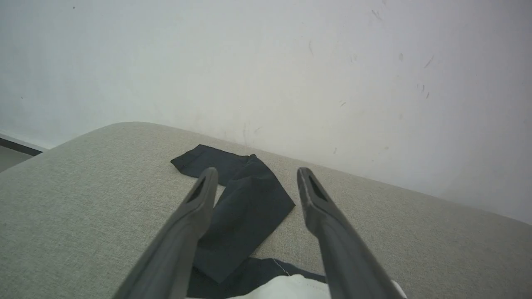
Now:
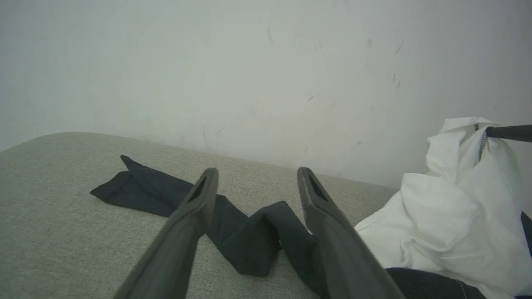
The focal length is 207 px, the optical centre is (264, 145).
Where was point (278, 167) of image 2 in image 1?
[310, 163]
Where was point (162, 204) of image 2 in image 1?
[222, 179]
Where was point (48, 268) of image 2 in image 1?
[148, 212]
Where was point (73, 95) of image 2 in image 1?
[138, 91]
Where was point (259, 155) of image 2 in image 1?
[291, 154]
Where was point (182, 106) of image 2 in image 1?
[228, 106]
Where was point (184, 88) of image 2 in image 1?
[232, 90]
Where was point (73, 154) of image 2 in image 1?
[147, 138]
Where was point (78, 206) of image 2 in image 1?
[161, 174]
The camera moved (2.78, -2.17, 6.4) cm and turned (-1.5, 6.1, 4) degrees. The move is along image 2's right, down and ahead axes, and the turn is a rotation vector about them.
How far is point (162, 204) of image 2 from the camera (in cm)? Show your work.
Same point in image 1: (222, 179)
Lens distortion: small
With the camera's turn undone = (222, 179) rotated by (1.5, -6.1, -4) degrees = (201, 178)
Parallax in x = 201 - 162 = 39 px
Pixels from centre = 201 - 264 = -63 px
Depth = (focal length * move right - pixels from centre * move ahead) / parallax = (207 * 2.78 - (-63) * 6.4) / 39 = (575.46 - (-403.2)) / 39 = 978.66 / 39 = 25.1 cm
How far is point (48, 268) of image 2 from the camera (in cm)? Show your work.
Same point in image 1: (148, 212)
Lens distortion: too large to triangulate
Depth ≈ 16.4 cm
